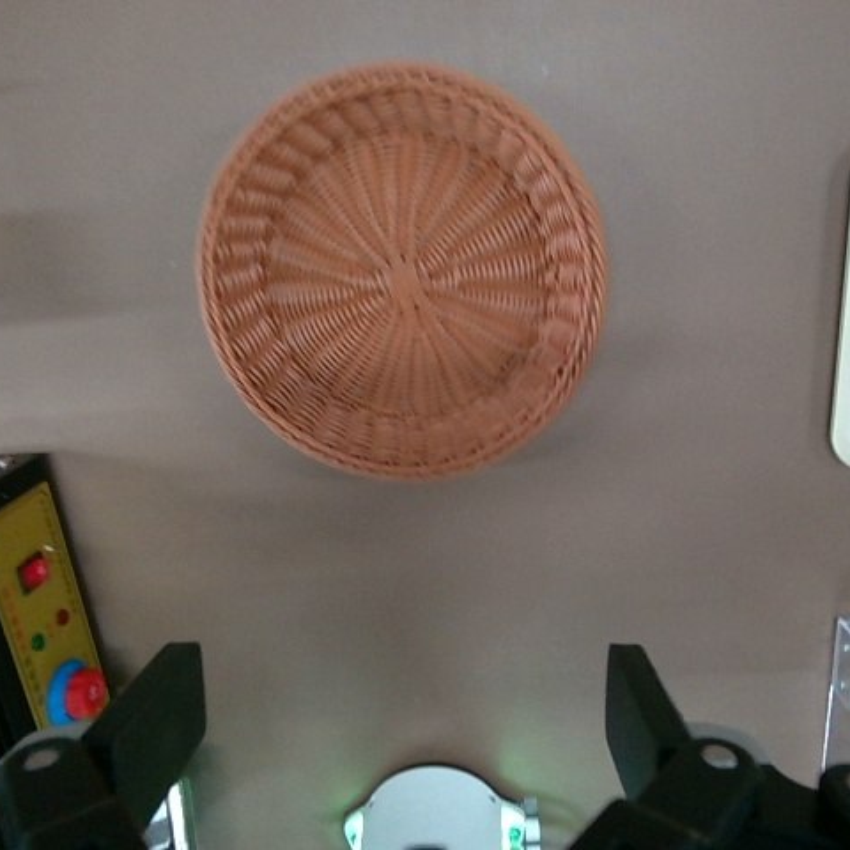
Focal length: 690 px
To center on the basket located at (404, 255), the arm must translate left.
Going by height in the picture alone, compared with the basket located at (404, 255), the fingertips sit lower.
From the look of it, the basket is 53.1 cm from the camera.
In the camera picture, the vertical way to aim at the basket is up.
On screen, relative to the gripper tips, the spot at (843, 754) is lower.
